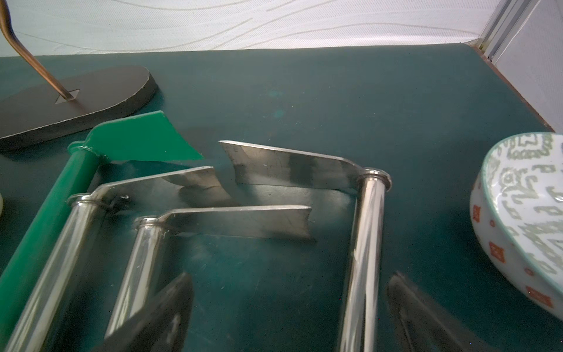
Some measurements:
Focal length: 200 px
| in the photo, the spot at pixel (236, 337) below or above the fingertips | below |
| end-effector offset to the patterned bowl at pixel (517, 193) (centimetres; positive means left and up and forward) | -17.5, 0.7, 6.6 |
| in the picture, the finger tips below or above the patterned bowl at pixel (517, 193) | below |
